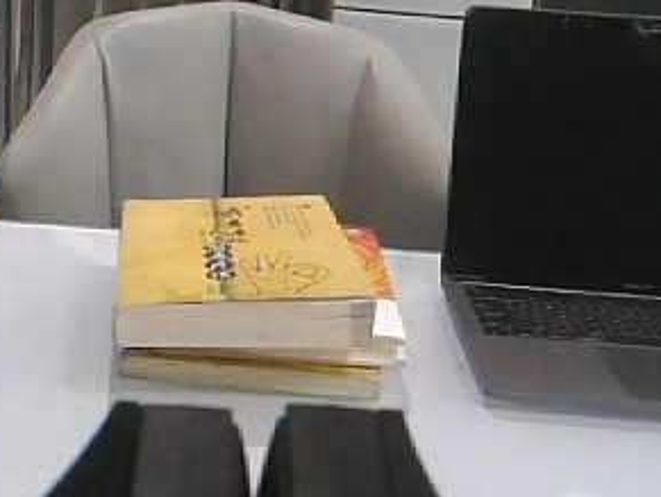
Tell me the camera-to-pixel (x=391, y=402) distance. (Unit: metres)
0.649 meters
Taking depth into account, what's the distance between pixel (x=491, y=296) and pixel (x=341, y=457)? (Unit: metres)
0.720 meters
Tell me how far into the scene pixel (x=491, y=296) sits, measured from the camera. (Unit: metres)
0.815 meters
